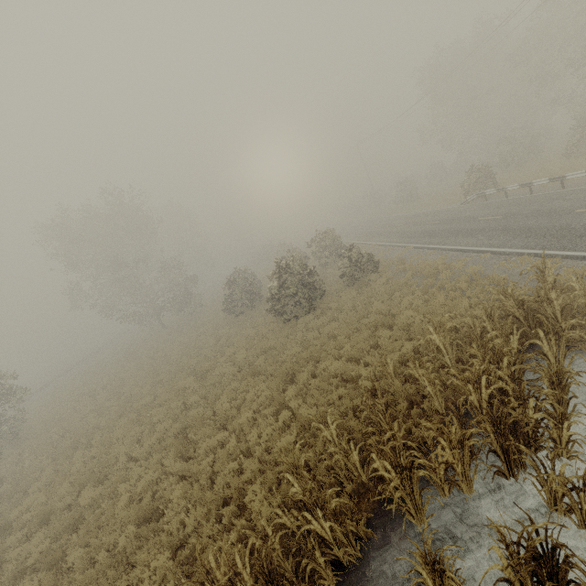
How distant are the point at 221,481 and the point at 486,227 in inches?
709

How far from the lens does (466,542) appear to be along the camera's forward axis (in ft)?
16.1

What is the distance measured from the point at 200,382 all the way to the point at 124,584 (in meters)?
9.66

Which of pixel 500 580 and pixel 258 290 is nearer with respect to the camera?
pixel 500 580

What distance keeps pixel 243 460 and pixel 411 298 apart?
951 cm

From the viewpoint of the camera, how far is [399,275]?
1708 cm

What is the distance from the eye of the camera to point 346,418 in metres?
7.70

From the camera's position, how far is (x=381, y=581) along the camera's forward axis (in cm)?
487

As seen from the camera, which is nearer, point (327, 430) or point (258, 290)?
point (327, 430)

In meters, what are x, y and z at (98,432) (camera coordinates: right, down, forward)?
(-10.06, 7.22, 15.15)

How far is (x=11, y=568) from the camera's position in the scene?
28.5 feet

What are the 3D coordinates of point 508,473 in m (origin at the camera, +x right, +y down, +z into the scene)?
(3.90, 3.27, 5.29)

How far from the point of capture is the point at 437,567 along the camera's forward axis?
12.2 feet

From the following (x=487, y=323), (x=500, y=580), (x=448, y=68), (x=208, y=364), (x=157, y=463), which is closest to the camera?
(x=500, y=580)

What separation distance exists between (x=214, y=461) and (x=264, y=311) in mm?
13641

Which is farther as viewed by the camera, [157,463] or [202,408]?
[202,408]

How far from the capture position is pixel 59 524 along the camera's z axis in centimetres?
935

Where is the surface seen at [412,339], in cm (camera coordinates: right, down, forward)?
(440, 170, 1078)

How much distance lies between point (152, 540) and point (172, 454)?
3.38 meters

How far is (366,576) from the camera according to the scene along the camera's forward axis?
500 cm

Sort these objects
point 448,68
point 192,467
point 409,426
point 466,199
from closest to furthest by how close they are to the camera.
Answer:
point 409,426 < point 192,467 < point 466,199 < point 448,68

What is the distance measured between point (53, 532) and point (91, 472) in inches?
136

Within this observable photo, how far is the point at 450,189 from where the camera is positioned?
3438 centimetres
